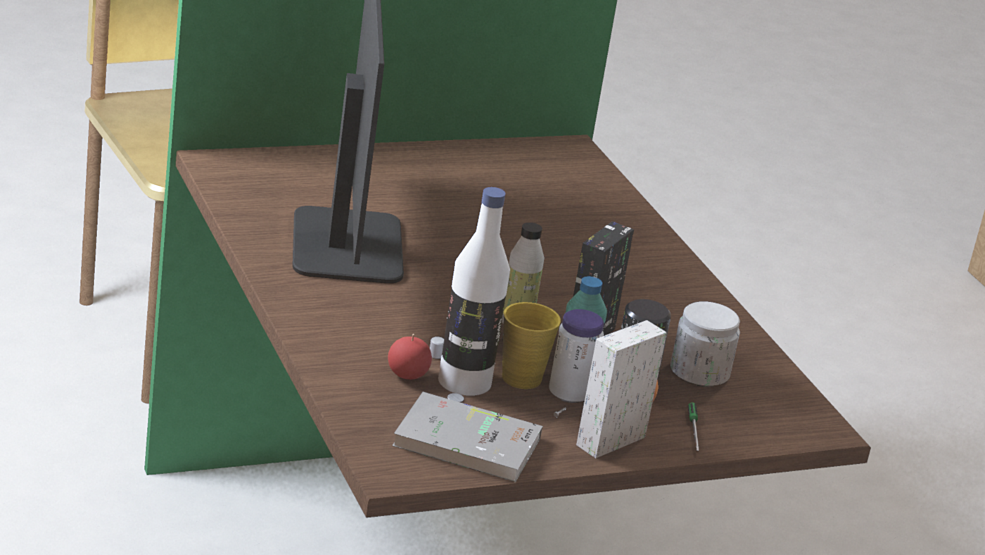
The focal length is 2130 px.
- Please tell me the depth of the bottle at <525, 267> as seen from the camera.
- Depth: 3.12 m.
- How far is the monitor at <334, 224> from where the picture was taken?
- I'd estimate 3.27 m.
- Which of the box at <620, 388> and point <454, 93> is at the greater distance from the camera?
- Point <454, 93> is farther.
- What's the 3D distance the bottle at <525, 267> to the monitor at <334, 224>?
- The distance is about 0.34 m.
